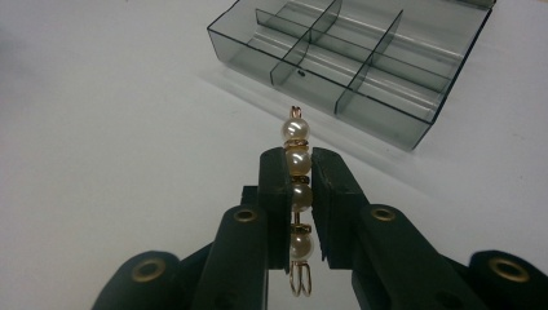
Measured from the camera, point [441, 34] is 245 millimetres away.
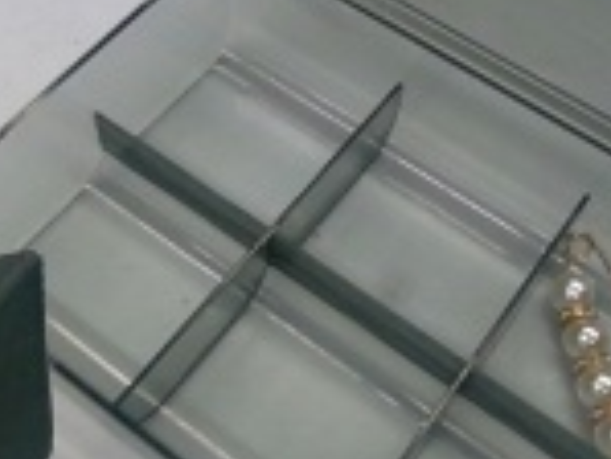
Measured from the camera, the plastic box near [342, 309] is 236 millimetres away.
